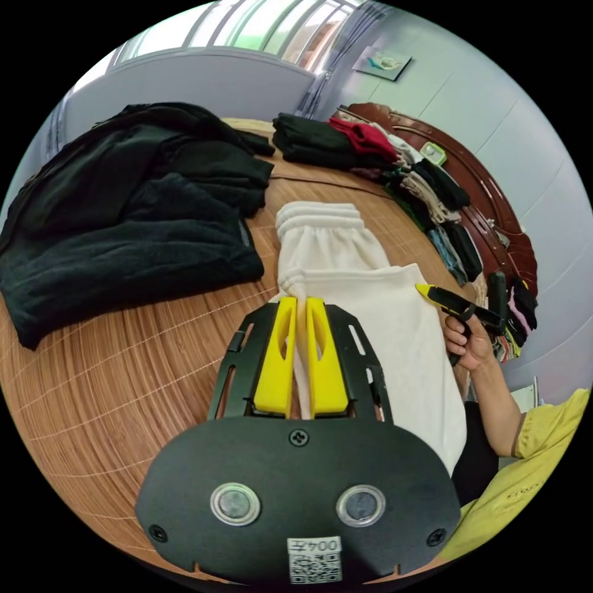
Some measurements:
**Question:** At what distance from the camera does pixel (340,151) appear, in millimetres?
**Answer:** ~556 millimetres

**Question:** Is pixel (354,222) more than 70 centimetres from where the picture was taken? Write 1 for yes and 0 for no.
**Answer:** 0

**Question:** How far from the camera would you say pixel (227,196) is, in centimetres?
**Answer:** ~25.5 centimetres

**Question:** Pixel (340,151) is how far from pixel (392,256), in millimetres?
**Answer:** ~527 millimetres

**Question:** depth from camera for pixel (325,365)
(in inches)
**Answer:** ~3.1 inches

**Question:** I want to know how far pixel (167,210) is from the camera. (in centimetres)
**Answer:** ~19.1 centimetres

